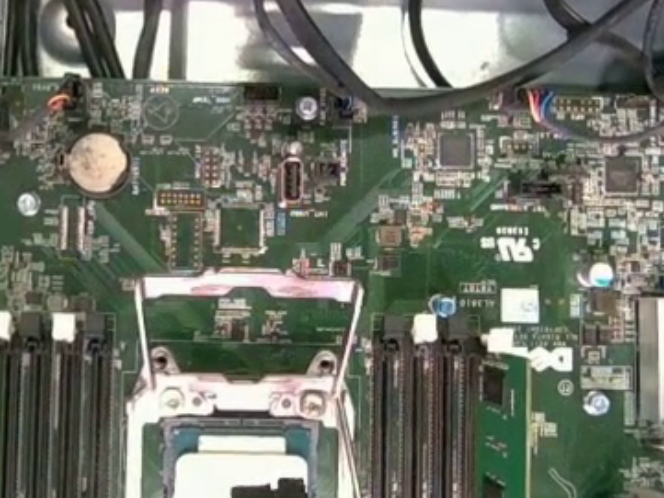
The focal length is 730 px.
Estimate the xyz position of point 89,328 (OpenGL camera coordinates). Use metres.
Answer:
(-0.075, -0.025, -0.220)

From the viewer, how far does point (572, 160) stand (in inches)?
10.47

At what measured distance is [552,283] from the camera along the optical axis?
26.3 cm

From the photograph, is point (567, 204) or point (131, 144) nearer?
point (131, 144)

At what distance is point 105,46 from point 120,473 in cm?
14.8

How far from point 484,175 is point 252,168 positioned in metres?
0.080

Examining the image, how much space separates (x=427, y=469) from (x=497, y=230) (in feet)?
0.275

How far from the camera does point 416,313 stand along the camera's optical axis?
255mm

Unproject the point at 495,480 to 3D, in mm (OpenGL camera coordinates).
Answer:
(50, -72, -239)

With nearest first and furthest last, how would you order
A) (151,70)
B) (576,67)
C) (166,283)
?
(166,283) → (151,70) → (576,67)

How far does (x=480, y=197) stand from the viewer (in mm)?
261

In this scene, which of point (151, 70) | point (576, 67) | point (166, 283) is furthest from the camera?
point (576, 67)

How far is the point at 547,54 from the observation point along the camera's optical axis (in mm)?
252

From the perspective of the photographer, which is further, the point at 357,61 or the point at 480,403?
the point at 357,61

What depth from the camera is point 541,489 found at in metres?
0.260

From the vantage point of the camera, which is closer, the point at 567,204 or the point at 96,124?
the point at 96,124

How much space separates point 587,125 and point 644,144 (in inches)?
0.82

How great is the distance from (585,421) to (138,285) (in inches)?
6.21

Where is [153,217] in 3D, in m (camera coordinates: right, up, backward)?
(-0.061, 0.011, -0.243)

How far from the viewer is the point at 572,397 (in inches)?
10.34

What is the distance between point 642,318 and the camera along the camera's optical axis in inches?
10.39

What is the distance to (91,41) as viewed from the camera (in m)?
0.250

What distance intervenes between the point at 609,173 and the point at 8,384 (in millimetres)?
217
